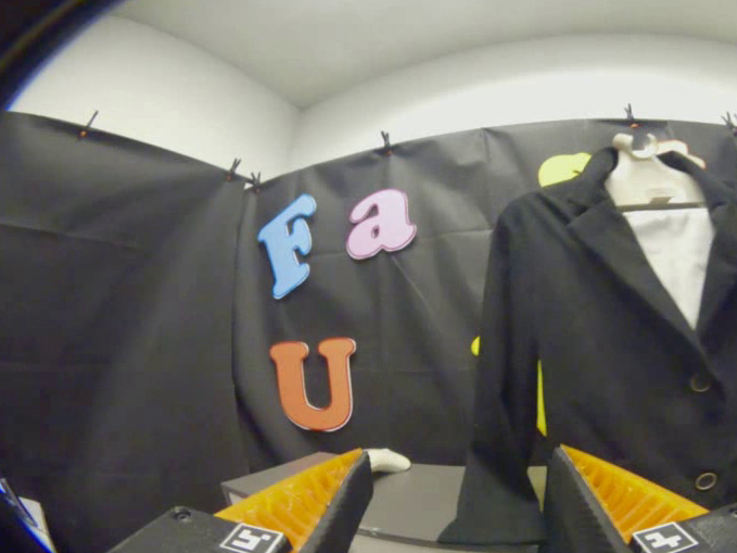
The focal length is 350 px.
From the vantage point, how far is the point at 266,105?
1.680m

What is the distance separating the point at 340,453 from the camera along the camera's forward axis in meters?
0.864

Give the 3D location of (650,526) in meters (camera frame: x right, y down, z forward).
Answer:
(0.071, 0.080, 0.046)

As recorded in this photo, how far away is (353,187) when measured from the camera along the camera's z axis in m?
1.090

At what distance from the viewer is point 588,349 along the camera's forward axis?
275mm

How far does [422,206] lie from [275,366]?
0.696 m

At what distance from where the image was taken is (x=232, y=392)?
1.021 metres

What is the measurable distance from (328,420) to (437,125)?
49.37 inches

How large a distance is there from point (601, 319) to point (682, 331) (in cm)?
8.5

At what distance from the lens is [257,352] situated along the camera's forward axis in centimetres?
104.2

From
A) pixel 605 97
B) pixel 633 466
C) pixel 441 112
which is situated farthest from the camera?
pixel 441 112

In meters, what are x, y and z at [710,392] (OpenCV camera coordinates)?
(0.307, 0.118, 0.186)

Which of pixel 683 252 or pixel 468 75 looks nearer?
pixel 683 252

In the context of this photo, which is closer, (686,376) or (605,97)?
(686,376)

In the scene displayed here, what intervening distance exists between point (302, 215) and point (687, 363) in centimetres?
109.7

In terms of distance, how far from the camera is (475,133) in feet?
3.174

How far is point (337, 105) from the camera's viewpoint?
1.700m
